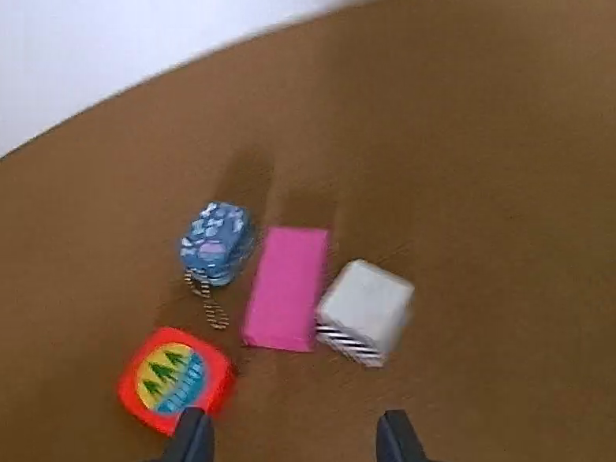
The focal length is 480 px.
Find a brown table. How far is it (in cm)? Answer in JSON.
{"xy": [499, 157], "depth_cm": 25.5}
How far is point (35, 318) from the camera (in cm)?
23.5
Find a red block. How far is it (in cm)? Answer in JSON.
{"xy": [176, 370], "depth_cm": 19.7}
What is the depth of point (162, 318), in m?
0.226
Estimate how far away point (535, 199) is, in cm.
23.9
